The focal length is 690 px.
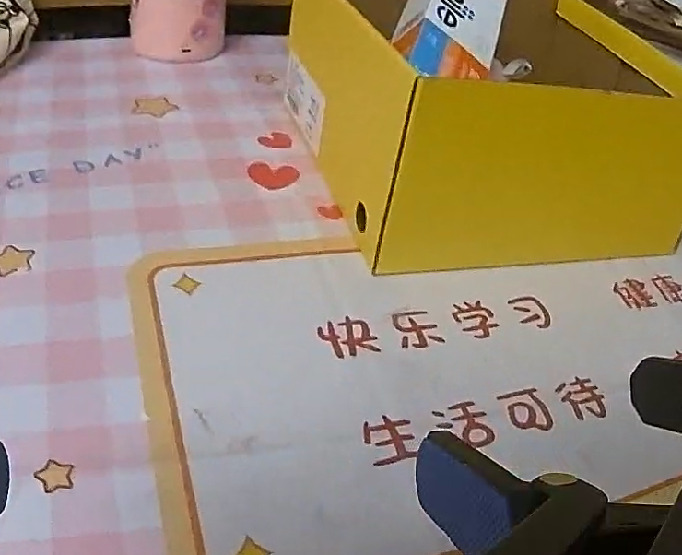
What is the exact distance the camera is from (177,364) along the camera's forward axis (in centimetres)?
30.8

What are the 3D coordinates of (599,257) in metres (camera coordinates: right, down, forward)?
(0.171, -0.013, 0.430)

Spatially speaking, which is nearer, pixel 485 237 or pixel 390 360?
pixel 390 360

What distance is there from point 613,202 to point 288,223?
0.662 feet

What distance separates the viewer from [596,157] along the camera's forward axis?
372mm

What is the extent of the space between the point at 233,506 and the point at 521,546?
19.5 cm

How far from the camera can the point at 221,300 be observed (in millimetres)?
346

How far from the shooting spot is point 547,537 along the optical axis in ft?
0.28

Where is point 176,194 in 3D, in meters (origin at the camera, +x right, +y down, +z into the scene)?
(-0.100, -0.051, 0.412)

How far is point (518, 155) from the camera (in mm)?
355

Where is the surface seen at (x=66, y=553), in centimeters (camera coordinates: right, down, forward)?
(-9.8, 10.3, 22.6)

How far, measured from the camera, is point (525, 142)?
351 mm

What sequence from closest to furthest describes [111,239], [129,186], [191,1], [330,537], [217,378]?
[330,537], [217,378], [111,239], [129,186], [191,1]

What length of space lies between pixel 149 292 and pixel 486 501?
26.2 cm

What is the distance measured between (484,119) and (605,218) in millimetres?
128

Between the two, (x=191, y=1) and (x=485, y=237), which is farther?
(x=191, y=1)

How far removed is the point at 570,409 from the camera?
0.33m

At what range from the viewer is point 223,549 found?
0.24 metres

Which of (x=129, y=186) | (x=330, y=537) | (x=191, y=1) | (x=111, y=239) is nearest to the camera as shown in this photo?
(x=330, y=537)

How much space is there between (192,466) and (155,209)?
0.596ft

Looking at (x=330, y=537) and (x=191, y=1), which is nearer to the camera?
(x=330, y=537)

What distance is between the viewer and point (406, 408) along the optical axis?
0.31m

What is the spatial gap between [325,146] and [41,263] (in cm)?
19.6
